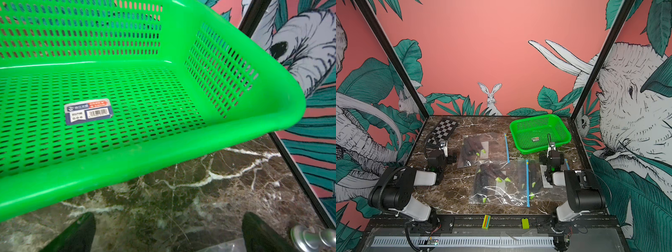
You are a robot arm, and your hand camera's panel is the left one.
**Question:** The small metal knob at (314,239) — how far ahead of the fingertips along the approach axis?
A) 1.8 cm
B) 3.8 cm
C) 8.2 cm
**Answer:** B

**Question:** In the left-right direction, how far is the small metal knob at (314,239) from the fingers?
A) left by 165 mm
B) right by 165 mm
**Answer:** B

